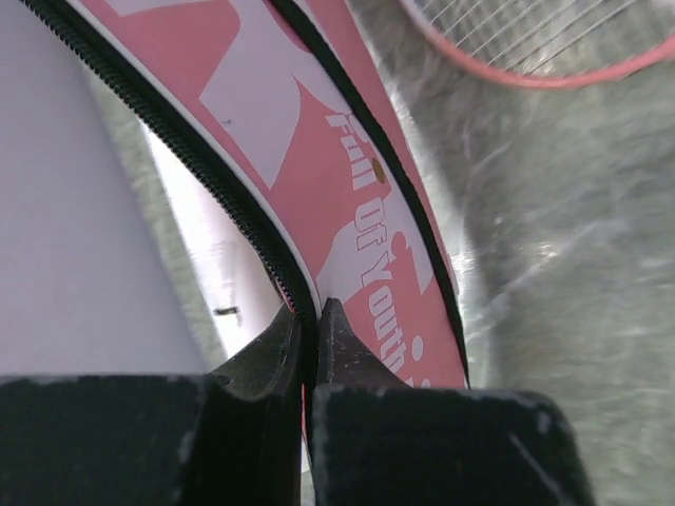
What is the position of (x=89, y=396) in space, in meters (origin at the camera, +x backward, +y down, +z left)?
(-0.033, 0.011, 0.020)

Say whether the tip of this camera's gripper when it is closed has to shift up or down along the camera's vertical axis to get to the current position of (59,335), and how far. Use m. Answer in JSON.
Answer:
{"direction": "down", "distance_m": 0.071}

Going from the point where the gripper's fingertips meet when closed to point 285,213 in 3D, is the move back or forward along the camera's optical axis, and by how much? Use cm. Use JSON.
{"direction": "back", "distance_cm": 3.0}

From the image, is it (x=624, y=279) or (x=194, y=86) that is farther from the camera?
(x=624, y=279)

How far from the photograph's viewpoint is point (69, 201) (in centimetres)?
47.0

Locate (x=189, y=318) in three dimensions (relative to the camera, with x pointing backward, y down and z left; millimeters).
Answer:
(-534, 82, 190)

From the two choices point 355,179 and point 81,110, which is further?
point 81,110

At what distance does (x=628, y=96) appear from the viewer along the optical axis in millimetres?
208

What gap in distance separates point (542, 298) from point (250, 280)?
0.743ft

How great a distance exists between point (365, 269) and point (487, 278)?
163 millimetres

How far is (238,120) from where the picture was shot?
0.109 m

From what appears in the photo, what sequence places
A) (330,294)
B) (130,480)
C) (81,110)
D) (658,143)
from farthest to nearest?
(81,110), (658,143), (330,294), (130,480)

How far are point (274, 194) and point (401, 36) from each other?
196 mm

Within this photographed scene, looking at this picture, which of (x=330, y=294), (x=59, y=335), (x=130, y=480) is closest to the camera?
(x=130, y=480)

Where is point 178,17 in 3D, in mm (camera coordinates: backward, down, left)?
(-100, -59, 39)

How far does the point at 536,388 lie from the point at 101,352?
45.9 cm

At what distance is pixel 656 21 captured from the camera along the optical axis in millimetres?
192

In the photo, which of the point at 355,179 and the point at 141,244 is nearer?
the point at 355,179

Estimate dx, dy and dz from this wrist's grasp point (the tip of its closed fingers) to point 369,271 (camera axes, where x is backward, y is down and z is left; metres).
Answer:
(-0.005, -0.012, -0.018)

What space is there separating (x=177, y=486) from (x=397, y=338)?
14.3 centimetres

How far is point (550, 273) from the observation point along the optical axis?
260 mm

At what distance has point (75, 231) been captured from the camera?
1.549 feet

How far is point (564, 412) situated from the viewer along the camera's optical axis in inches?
11.32

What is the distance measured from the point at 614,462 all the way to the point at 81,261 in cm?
54.0

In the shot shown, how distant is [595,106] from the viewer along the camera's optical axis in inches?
8.53

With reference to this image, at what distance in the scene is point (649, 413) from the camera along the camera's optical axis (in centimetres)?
25.7

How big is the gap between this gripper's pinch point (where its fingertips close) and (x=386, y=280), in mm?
31
